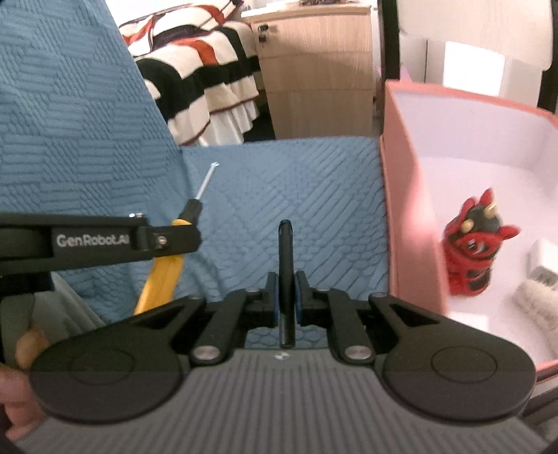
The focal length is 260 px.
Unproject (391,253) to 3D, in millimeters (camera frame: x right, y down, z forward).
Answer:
(99, 36, 232)

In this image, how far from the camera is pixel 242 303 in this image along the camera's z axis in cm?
8.4

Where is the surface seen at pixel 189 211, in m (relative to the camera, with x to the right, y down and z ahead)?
(-0.075, -0.003, 0.187)

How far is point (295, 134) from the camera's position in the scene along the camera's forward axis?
1.054 meters

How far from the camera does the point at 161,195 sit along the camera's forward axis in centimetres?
39.7

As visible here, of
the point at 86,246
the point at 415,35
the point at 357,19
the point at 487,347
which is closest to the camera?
the point at 487,347

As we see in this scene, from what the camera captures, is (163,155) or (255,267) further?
(163,155)

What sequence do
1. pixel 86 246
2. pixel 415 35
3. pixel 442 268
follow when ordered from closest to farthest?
1. pixel 86 246
2. pixel 442 268
3. pixel 415 35

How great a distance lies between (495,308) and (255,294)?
0.252 meters

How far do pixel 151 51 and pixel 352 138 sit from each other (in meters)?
0.833

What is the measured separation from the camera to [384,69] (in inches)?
11.78

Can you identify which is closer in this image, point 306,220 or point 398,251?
point 398,251

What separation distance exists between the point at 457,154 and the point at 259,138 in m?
0.916

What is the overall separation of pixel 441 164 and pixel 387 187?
14.1 centimetres

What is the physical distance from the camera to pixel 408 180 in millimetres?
190

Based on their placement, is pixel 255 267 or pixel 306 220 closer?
pixel 255 267

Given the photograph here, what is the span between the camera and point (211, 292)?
26.0 centimetres

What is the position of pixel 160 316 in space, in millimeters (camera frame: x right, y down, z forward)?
(-41, 33, 72)

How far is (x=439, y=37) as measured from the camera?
0.811ft

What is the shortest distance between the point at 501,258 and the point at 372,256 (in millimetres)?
166

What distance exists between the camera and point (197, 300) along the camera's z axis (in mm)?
83

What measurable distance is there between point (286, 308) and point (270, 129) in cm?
108.9

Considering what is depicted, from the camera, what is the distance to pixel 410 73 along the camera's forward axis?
1.101m
